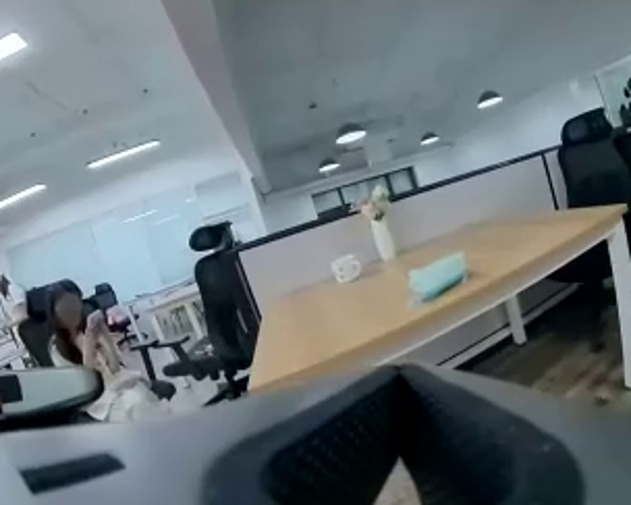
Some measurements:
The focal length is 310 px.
**Question:** Locate the pouch and estimate the distance from the camera (m). If it isn't there, say N/A.
**Answer:** x=439, y=279, 0.70 m

**Question:** Which is the more distant of the spot at x=181, y=1 and the spot at x=341, y=360? Reply in plain English.
**Answer:** The spot at x=181, y=1 is the farther one.

**Question:** Which is farther out, the spot at x=524, y=316 or the spot at x=418, y=163? Reply in plain English.
**Answer:** The spot at x=418, y=163, I'd say.

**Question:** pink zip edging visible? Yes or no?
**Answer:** no

